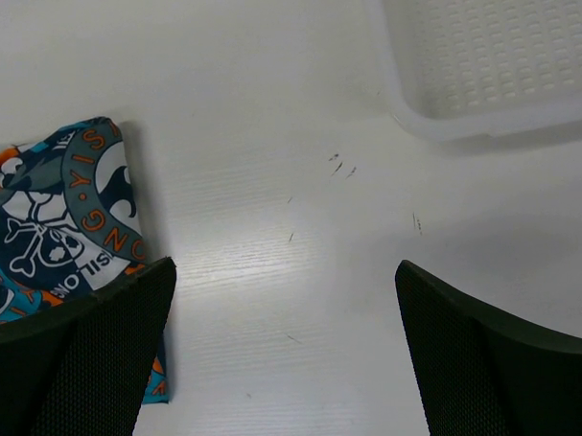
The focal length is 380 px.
- which one closer to camera, pixel <26, 164> or pixel <52, 69>?
- Pixel <26, 164>
- Distance of pixel <26, 164> relative to pixel <541, 142>?
- 47.7 centimeters
- How far is pixel <541, 142> from where the picture was taken?
- 32.2 centimeters
- Please report the distance between the lens and pixel <453, 30>.
- 33.9 centimeters
- what is distance of pixel <226, 123> to the camera
- 38.5 centimeters
- How far from the camera would you say pixel <298, 405> is?
- 35.5 centimeters
- Along the viewing direction, how far away is pixel <355, 162>?
- 35.6 centimeters
- What's the distance between pixel <298, 405> and pixel <52, 69>?
- 45.6 centimeters
